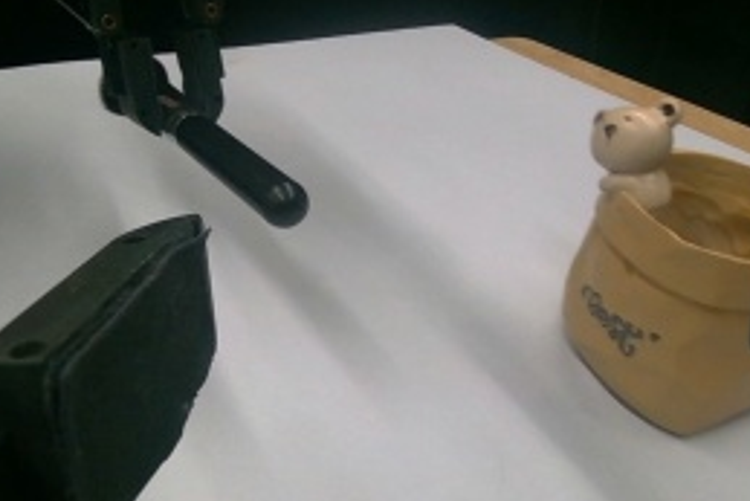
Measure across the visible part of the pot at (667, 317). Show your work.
Actual size ≈ 10.0 cm
Edges: (634, 409), (714, 158)
Apparent size = √((714 − 634)² + (409 − 158)²) = 263 px
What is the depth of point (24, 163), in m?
0.373
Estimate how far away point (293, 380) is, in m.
0.237
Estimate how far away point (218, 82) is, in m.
0.268
